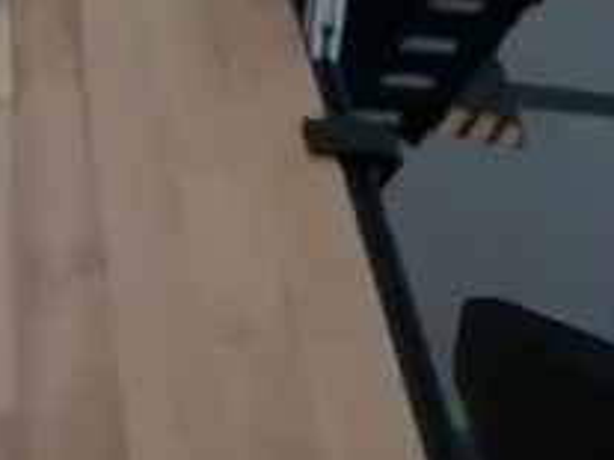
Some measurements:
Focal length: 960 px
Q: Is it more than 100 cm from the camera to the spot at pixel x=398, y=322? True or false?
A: false
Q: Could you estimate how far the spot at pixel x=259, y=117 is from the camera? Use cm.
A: approximately 59.0 cm
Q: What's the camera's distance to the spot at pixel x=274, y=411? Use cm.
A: approximately 47.8 cm
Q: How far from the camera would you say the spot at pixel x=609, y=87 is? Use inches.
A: approximately 91.8 in
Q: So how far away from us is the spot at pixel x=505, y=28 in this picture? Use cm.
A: approximately 81.0 cm
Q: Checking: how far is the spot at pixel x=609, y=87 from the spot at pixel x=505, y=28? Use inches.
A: approximately 63.4 in
